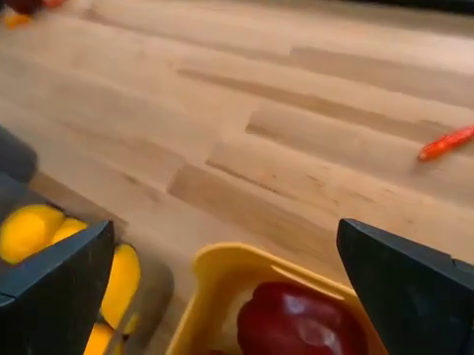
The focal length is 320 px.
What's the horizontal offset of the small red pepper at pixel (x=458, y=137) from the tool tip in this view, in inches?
Right by 7.8 inches
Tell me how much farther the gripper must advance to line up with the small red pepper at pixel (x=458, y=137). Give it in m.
0.159 meters
